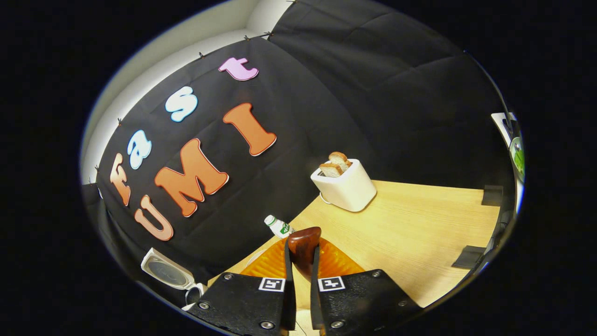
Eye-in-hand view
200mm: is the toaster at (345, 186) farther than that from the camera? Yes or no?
Yes.
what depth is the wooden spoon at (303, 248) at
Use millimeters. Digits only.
100
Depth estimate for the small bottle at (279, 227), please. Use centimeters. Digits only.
41.1
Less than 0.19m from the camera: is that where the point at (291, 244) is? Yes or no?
Yes.
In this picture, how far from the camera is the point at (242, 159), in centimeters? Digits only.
66.8
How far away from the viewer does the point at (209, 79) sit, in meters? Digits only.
0.557
